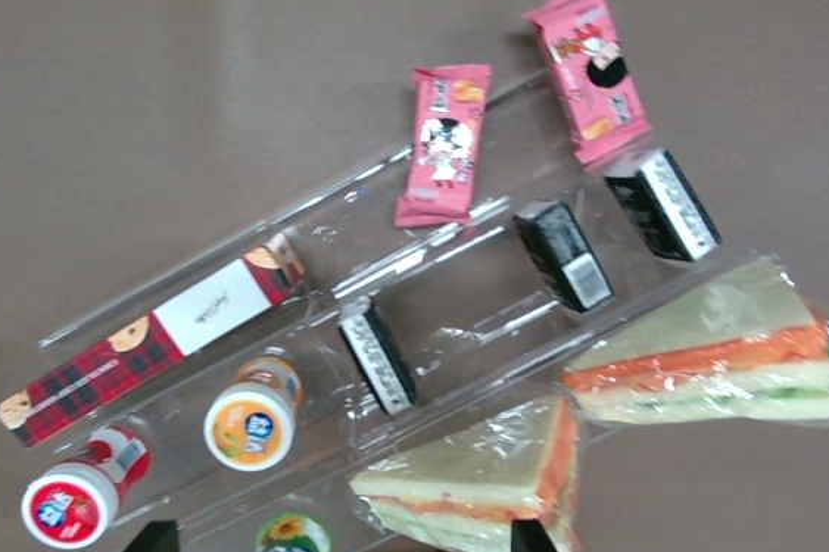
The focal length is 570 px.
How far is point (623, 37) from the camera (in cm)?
46.6
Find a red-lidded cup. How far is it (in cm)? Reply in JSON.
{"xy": [72, 505], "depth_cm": 36.2}
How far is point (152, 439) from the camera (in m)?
0.515
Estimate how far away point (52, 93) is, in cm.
46.8
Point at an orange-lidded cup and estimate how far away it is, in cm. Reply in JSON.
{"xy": [249, 423], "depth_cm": 35.4}
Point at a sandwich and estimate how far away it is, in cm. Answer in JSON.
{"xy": [482, 480], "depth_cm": 30.7}
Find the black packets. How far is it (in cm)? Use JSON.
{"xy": [563, 253], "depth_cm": 36.1}
